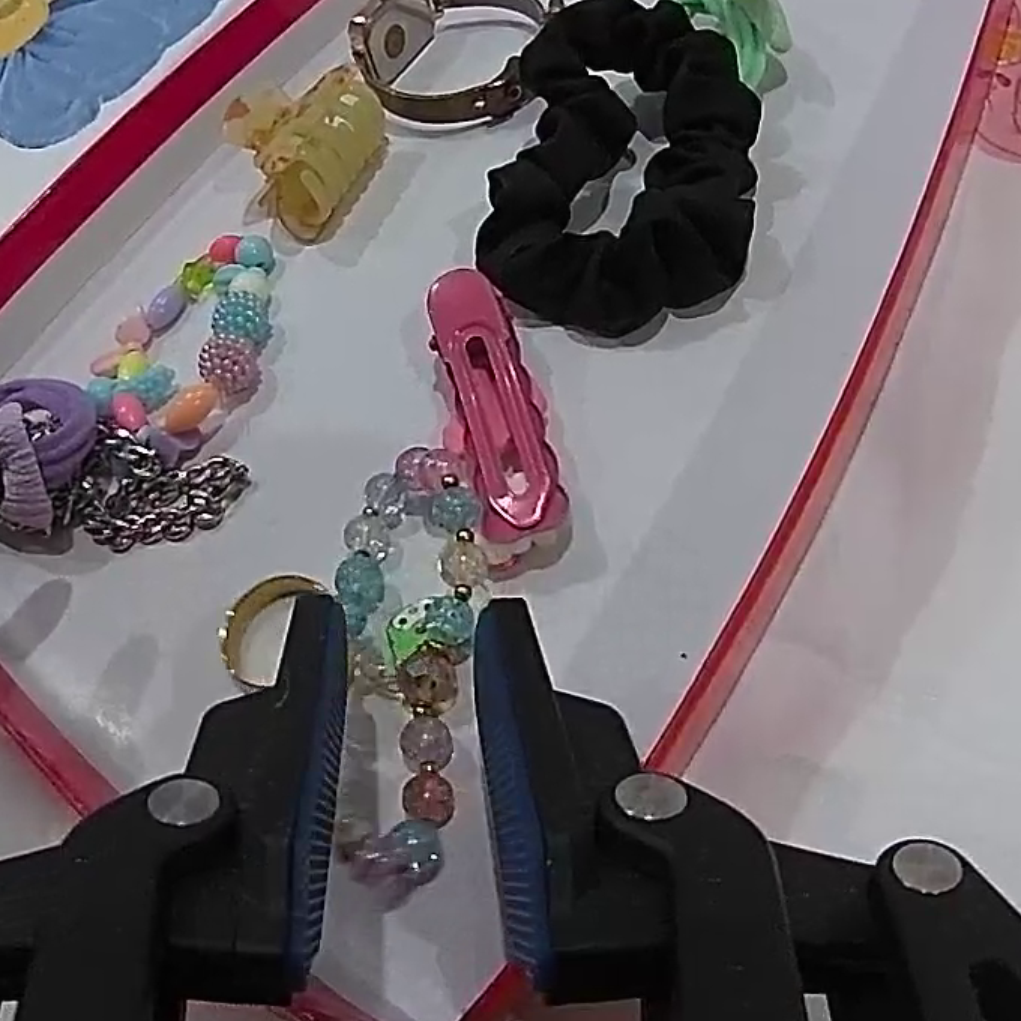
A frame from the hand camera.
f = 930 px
### Is the black scrunchie to the left or right of the watch in the image?
Right.

### The watch is where the black scrunchie needs to go. Does it have to move closer to the camera or farther from the camera?
Farther.

### From this view, does the pink clip appear narrower than 0.01 m? Answer yes or no.
No.

### Depth from the camera, the watch as reference: is the pink clip farther or closer?
Closer.

### quick one: in the image, would the watch go down or up to get to the pink clip?
Down.

